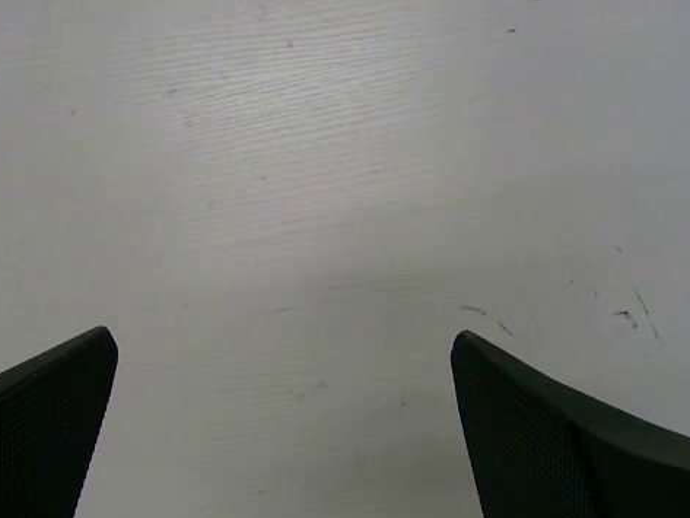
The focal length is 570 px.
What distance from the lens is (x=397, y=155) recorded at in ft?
1.126

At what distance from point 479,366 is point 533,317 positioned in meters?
0.231

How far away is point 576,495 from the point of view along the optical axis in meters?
0.084

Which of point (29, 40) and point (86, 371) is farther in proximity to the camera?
point (29, 40)

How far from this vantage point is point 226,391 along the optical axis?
0.354m

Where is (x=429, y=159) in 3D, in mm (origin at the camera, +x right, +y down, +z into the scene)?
(50, -58, 343)

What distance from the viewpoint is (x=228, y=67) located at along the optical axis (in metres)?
0.342

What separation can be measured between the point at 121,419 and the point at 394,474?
6.99 inches

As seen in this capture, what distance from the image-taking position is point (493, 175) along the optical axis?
1.123ft

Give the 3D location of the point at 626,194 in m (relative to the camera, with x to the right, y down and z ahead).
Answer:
(0.162, -0.037, 0.341)

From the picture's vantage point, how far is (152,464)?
0.359 metres

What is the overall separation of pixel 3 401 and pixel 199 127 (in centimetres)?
27.5

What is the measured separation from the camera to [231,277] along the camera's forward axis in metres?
0.349

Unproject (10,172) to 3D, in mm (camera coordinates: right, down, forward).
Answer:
(-211, -54, 347)

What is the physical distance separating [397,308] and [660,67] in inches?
7.93

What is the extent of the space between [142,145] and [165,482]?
21.5 cm

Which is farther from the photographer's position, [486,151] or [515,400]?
[486,151]

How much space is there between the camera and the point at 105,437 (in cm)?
35.8

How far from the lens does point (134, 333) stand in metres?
0.353

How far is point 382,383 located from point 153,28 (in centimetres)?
25.6
